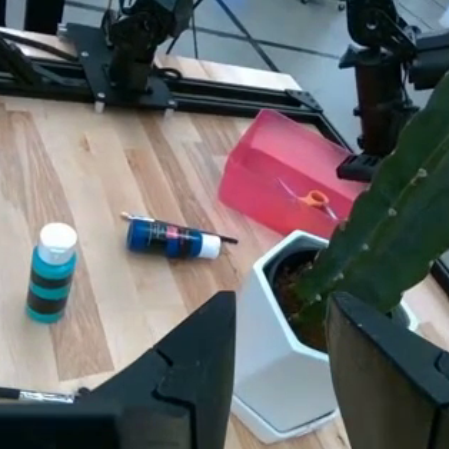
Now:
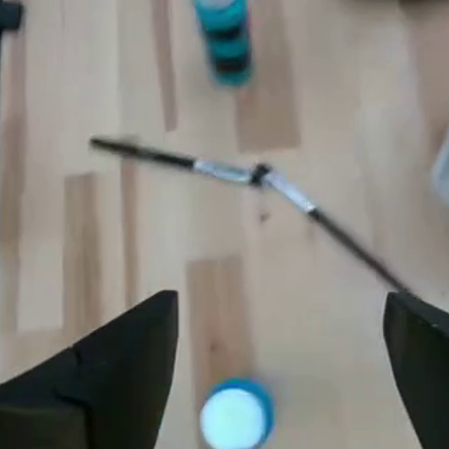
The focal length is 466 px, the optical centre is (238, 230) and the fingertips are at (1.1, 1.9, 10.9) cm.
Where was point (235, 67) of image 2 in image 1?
[51, 308]
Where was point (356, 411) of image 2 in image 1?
out of view
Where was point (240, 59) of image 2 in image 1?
[59, 302]
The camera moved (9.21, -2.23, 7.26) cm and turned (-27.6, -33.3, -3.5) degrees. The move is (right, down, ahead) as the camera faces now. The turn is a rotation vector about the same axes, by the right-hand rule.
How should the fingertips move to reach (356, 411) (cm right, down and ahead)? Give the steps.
Match in image 1: out of view, so can't triangulate
Depth by eye ~ 28.6 cm
Right of the camera = (x - centre x) * depth / focal length = (356 - 238) * 28.6 / 466 = 7.2 cm
Down from the camera = (y - centre y) * depth / focal length = (411 - 230) * 28.6 / 466 = 11.1 cm
Offset = (right, down, depth) - fingertips = (7.2, 11.1, 28.6) - (1.1, 1.9, 10.9) = (6.1, 9.2, 17.7) cm
Between the fingers? no
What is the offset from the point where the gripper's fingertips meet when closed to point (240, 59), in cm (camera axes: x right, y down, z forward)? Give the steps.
Match in image 1: (59, 302)
Lens distortion: small
Corrected for the turn = (59, 302) rotated by (27.6, 33.3, 3.5) degrees = (346, 64)
Shift in x = 346 - 240 = 106 px
Pixels from centre = 346 - 238 = 108 px
Depth = (focal length * move right - pixels from centre * move ahead) / shift = (466 * 9.21 - 108 * 7.26) / 106 = (4291.86 - 784.08) / 106 = 3507.78 / 106 = 33.1 cm
Right of the camera = (x - centre x) * depth / focal length = (240 - 238) * 33.1 / 466 = 0.1 cm
Down from the camera = (y - centre y) * depth / focal length = (59 - 230) * 33.1 / 466 = -12.1 cm
Offset = (right, down, depth) - fingertips = (0.1, -12.1, 33.1) - (1.1, 1.9, 10.9) = (-1.0, -14.0, 22.2) cm
Between the fingers? no
